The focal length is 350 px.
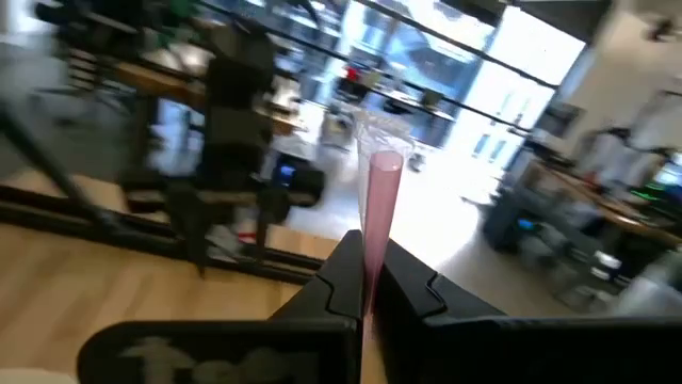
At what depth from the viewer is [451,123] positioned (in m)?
4.813

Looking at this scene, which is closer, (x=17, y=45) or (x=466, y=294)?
(x=466, y=294)

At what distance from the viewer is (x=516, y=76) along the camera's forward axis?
4609 mm

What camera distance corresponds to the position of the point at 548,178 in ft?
11.565

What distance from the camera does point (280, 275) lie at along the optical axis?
683 mm

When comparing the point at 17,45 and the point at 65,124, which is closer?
the point at 65,124

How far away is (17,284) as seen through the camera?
483mm

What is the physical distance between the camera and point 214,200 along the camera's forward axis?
0.325m

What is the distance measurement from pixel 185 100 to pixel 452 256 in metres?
2.394

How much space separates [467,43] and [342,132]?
2.030 meters

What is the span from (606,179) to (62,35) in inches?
168.53

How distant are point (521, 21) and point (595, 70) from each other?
42.14 inches

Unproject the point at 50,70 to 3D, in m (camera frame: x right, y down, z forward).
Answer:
(-2.548, -1.054, 3.030)

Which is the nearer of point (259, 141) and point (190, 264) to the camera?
point (259, 141)

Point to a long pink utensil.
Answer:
(375,208)

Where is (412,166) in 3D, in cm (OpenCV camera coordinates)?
(100.0, -32.1, 473.2)

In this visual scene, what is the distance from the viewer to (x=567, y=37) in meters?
4.376

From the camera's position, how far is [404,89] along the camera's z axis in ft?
15.282
